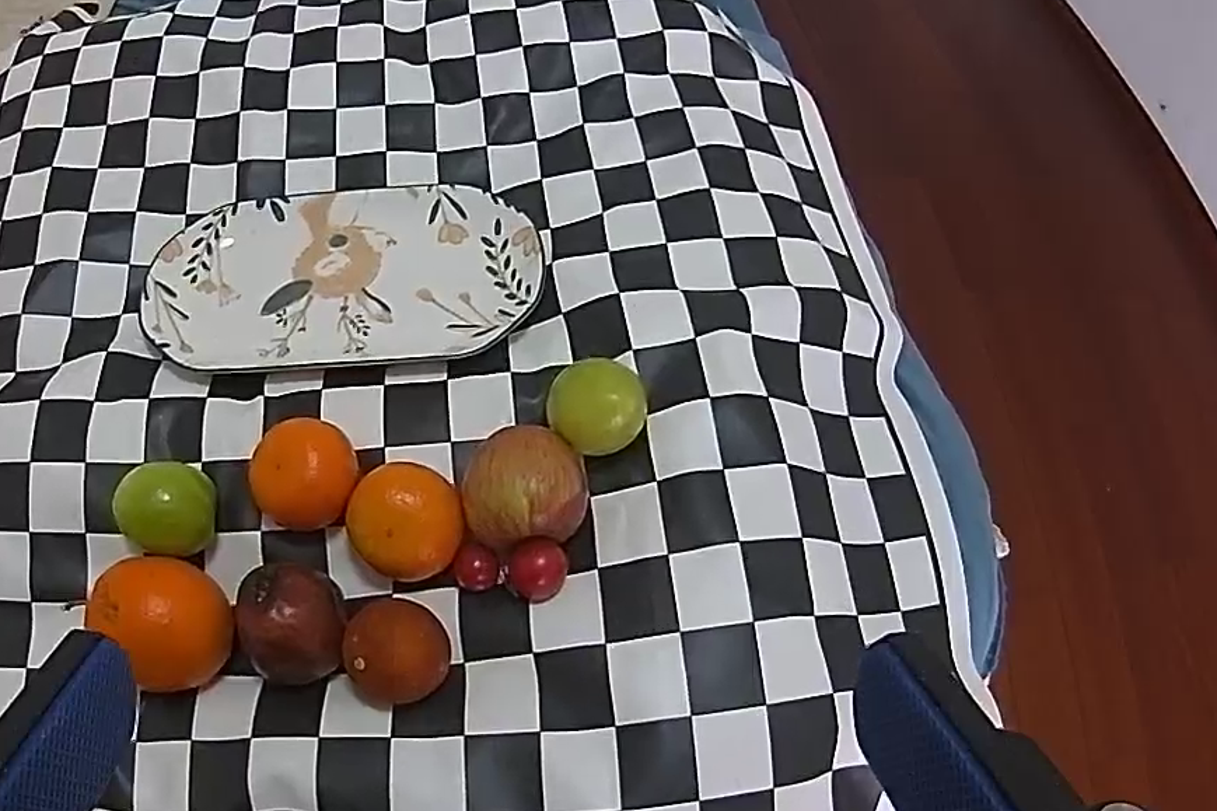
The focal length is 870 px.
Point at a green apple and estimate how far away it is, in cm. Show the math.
Location: (597, 402)
Edges: (562, 369), (632, 439)
Apparent size = sqrt((632 - 562)^2 + (439 - 369)^2) = 99 px
Physical size: about 5.4 cm
Distance from the camera = focal length * physical size / apparent size = 870 * 5.4 / 99 = 47.5 cm
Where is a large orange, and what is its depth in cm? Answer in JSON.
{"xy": [161, 611], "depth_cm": 42.1}
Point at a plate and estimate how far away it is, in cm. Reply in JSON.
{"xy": [402, 269], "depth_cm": 60.1}
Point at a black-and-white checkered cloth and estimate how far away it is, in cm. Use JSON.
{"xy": [636, 787], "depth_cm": 39.5}
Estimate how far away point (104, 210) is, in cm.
60.9
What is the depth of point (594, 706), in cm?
41.8
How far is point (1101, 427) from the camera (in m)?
1.284
